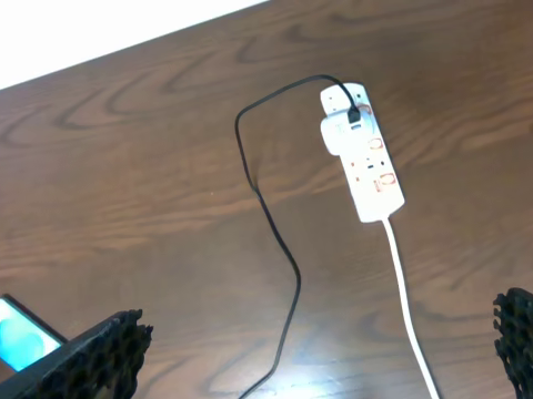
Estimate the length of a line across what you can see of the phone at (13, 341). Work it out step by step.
True size ≈ 7.8 cm
Edge pixels: (1, 358), (34, 315)
Size in the image = √((34 - 1)² + (358 - 315)²) = 54 px
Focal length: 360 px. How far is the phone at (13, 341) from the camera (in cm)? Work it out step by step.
Distance = focal length · true size / size in the image = 360 · 7.8 / 54 = 52.0 cm
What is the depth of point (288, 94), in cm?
56.9
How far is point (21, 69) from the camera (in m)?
0.612
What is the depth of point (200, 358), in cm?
50.1
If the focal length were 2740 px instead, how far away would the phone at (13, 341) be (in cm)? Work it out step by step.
Distance = focal length · true size / size in the image = 2740 · 7.8 / 54 = 395.8 cm
